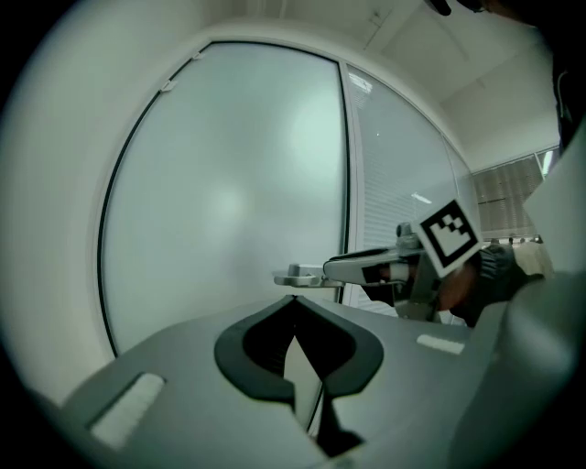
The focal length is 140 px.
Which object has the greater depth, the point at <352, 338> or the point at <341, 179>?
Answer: point at <341, 179>
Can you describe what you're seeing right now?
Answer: I see a frosted glass panel with a dark frame in a white-walled room, with gripper jaws in the foreground and a metal device bearing a black-and-white square marker to the right.
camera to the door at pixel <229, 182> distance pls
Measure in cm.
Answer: 35.5
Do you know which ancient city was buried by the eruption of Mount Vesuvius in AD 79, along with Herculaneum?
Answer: Pompeii
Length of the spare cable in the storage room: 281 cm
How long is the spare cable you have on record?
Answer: 281 cm
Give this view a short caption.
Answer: Gripper facing a frosted glass panel
